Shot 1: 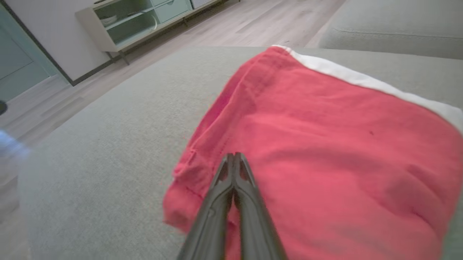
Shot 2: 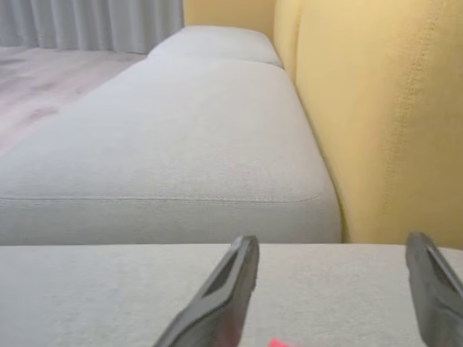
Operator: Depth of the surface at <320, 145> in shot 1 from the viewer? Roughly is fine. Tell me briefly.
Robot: Looks like 10 centimeters.
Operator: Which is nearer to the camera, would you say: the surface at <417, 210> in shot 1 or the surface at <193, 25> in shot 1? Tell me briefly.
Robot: Should be the surface at <417, 210> in shot 1.
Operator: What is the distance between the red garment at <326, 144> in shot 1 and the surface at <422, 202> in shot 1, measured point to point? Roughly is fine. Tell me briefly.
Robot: It comes to 5 centimeters.
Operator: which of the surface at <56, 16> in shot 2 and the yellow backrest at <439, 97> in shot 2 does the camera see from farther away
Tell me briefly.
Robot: Probably the surface at <56, 16> in shot 2.
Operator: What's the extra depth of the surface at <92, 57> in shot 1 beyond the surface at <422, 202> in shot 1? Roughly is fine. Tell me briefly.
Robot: 165 centimeters.
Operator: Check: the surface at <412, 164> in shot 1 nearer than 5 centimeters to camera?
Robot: No.
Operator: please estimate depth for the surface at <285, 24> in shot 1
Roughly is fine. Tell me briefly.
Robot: Roughly 148 centimeters.
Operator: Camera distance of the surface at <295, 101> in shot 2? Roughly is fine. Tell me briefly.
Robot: About 105 centimeters from the camera.
